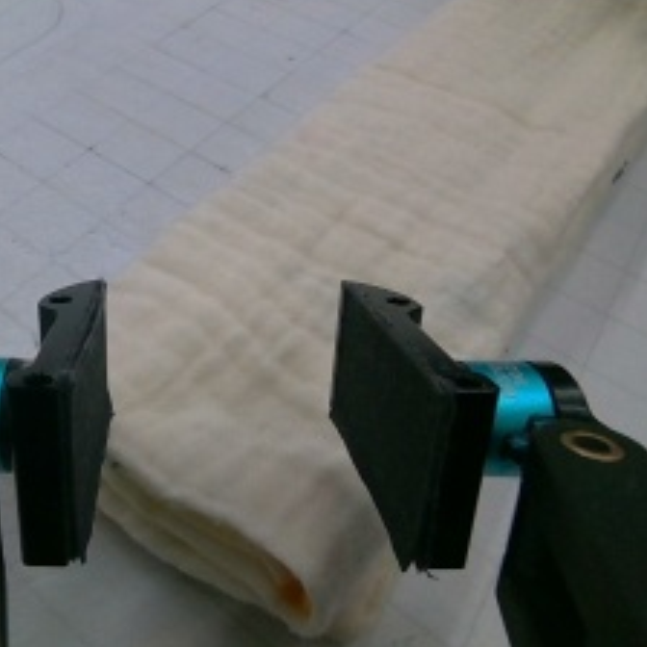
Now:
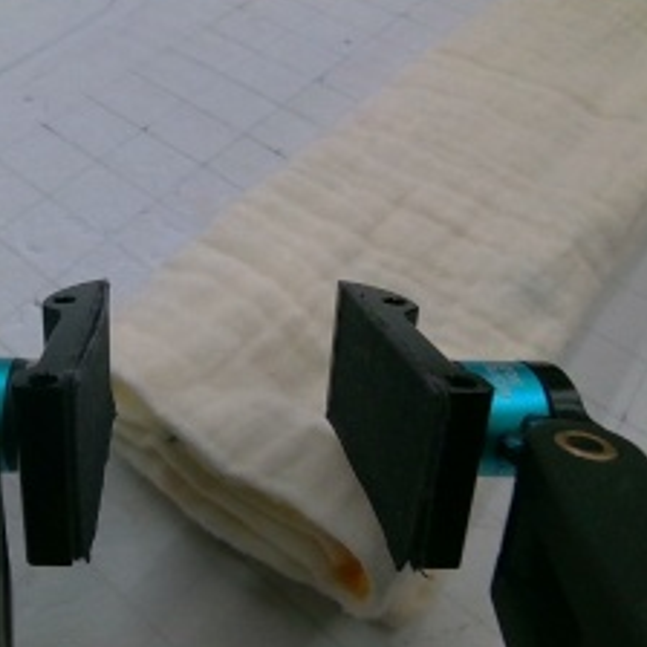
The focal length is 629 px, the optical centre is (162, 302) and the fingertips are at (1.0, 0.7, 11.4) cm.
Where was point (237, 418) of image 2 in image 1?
[178, 440]
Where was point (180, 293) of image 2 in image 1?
[123, 315]
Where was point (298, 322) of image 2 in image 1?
[241, 340]
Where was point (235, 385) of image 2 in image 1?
[177, 407]
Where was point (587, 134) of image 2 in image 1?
[517, 146]
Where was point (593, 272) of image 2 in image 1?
[526, 280]
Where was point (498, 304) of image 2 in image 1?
[435, 315]
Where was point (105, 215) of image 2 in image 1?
[51, 236]
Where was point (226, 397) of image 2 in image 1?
[168, 419]
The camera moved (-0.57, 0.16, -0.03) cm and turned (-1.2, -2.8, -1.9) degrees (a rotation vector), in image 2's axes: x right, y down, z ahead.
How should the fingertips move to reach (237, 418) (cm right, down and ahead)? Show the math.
Match in image 1: (178, 440)
Lens distortion: small
With the camera's turn undone = (178, 440) rotated by (1.2, 2.8, 1.9) degrees = (204, 428)
Shift in x = 204 - 237 = -33 px
Pixels from centre = 204 - 162 = 42 px
Depth = (focal length * move right - pixels from centre * move ahead) / shift = (629 * (-0.57) - 42 * (-0.03)) / (-33) = (-358.53 - (-1.26)) / (-33) = -357.27 / (-33) = 10.8 cm
Right of the camera = (x - centre x) * depth / focal length = (237 - 162) * 10.8 / 629 = 1.3 cm
Down from the camera = (y - centre y) * depth / focal length = (418 - 302) * 10.8 / 629 = 2.0 cm
From the fingertips = (right, down, depth) - fingertips = (1.3, 2.0, 10.8) - (1.0, 0.7, 11.4) = (0.3, 1.3, -0.6) cm
Between the fingers? maybe
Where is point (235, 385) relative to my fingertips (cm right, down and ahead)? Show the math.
Match in image 1: (177, 407)
Lens distortion: small
With the camera's turn undone = (177, 407) rotated by (1.2, 2.8, 1.9) degrees = (204, 395)
Shift in x = 204 - 235 = -31 px
Pixels from centre = 204 - 162 = 42 px
Depth = (focal length * move right - pixels from centre * move ahead) / shift = (629 * (-0.57) - 42 * (-0.03)) / (-31) = (-358.53 - (-1.26)) / (-31) = -357.27 / (-31) = 11.5 cm
Right of the camera = (x - centre x) * depth / focal length = (235 - 162) * 11.5 / 629 = 1.3 cm
Down from the camera = (y - centre y) * depth / focal length = (385 - 302) * 11.5 / 629 = 1.5 cm
From the fingertips = (right, down, depth) - fingertips = (1.3, 1.5, 11.5) - (1.0, 0.7, 11.4) = (0.3, 0.8, 0.1) cm
Between the fingers? yes
